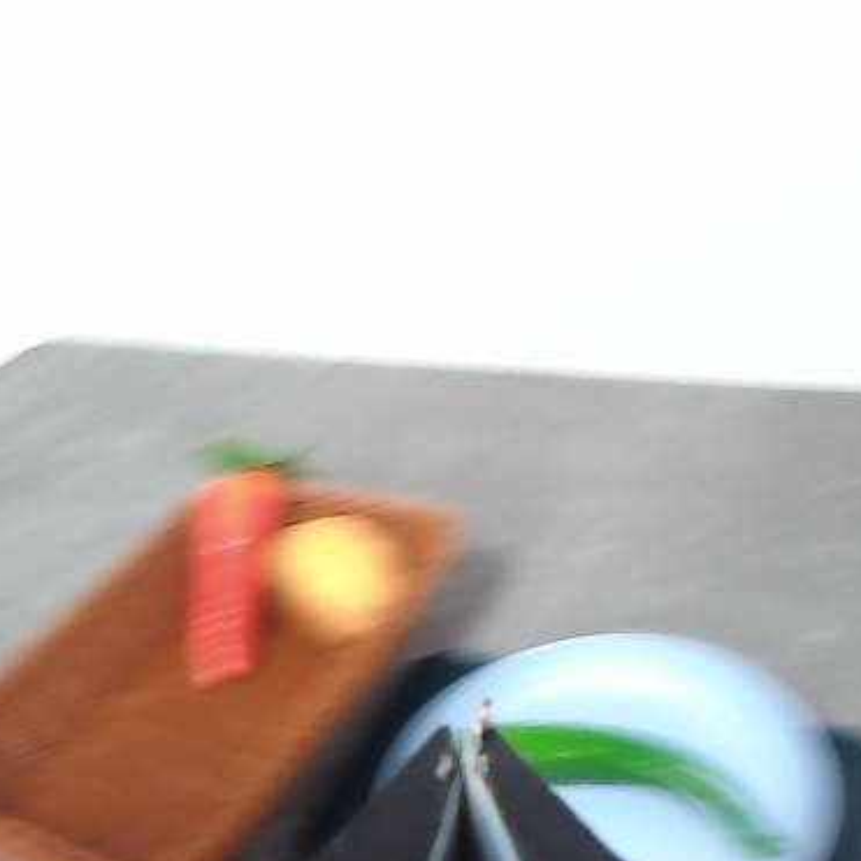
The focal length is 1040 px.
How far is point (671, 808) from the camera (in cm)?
49.6
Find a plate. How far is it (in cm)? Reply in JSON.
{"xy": [762, 799], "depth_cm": 48.3}
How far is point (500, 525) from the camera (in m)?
0.70
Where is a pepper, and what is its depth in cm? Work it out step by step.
Position in the image: (641, 764)
Opposite edges: (495, 725), (758, 817)
Size in the image = √((758 − 495)² + (817 − 725)²) = 279 px
Physical size ≈ 13.0 cm
Depth = focal length × physical size / size in the image = 1040 × 13.0 / 279 = 48.5 cm
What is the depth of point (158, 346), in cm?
100.4
